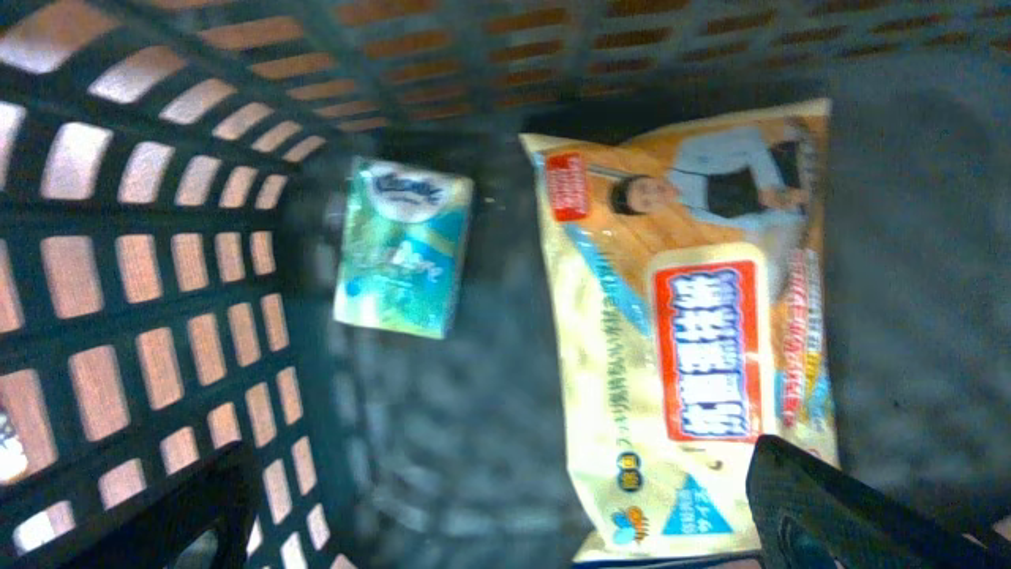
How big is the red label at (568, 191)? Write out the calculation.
Actual span ~ 2.8 cm
Opposite edges: (563, 154), (572, 220)
Span in the image = sqrt((572 - 563)**2 + (220 - 154)**2) = 67 px
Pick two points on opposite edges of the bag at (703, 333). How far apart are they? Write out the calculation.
Actual span ~ 11.6 cm
Opposite edges: (559, 351), (821, 320)
Span in the image = sqrt((821 - 559)**2 + (351 - 320)**2) = 264 px
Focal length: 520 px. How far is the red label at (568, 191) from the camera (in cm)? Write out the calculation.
Depth = focal length * actual span / span in the image = 520 * 2.8 / 67 = 21.7 cm
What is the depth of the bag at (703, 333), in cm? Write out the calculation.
Depth = focal length * actual span / span in the image = 520 * 11.6 / 264 = 22.8 cm
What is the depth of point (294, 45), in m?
0.14
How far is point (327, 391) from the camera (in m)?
0.26
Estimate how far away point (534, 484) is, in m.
0.27
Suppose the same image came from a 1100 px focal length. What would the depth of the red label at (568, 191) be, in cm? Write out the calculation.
Depth = focal length * actual span / span in the image = 1100 * 2.8 / 67 = 46.0 cm
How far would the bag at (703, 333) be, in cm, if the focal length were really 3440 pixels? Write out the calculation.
Depth = focal length * actual span / span in the image = 3440 * 11.6 / 264 = 151.2 cm
